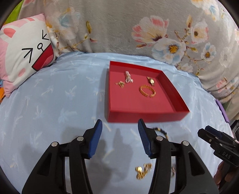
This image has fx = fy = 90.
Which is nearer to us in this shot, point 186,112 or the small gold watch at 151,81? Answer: point 186,112
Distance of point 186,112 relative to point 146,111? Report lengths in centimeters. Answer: 12.8 cm
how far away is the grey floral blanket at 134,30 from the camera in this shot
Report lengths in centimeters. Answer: 35.9 cm
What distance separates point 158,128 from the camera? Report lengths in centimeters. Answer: 21.3 cm
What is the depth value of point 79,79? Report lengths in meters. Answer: 0.302 m
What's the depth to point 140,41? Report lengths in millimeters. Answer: 413 mm
